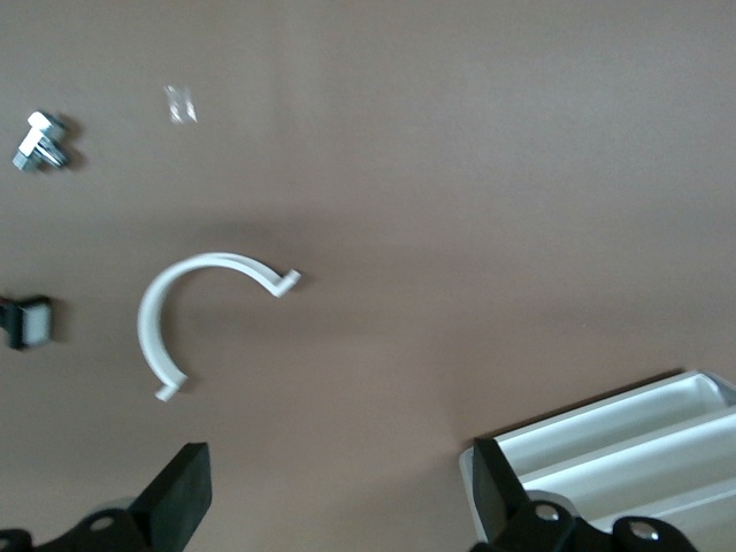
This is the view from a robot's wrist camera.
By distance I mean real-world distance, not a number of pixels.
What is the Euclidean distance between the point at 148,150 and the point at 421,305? 30.5 cm.
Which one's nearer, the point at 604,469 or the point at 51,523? The point at 604,469.
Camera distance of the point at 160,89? 40.7 cm.
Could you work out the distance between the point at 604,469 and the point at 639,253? 21.3 cm.
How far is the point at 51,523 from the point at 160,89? 51.7 cm.
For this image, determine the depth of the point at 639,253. 44.6 cm.
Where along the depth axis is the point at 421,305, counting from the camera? 46.0 cm.
